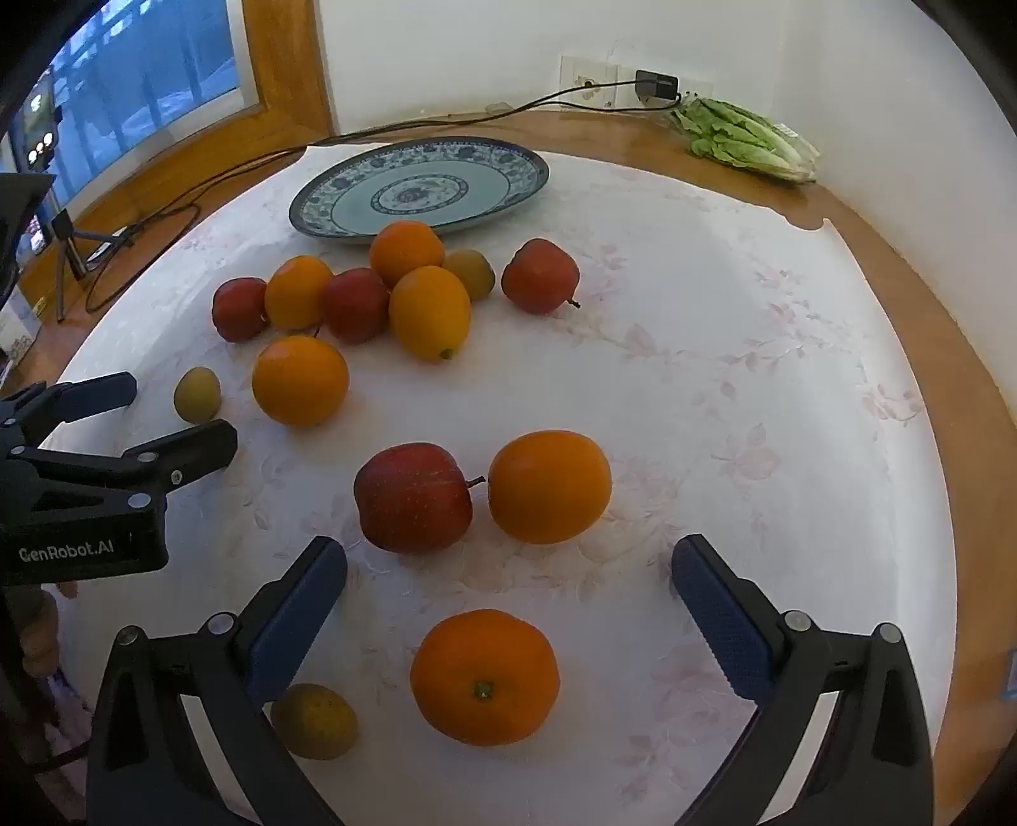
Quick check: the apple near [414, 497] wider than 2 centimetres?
Yes

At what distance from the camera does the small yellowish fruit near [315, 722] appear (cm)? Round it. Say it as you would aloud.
Seven centimetres

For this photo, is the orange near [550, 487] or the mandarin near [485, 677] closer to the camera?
The mandarin

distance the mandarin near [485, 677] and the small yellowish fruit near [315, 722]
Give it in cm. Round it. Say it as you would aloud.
Five centimetres

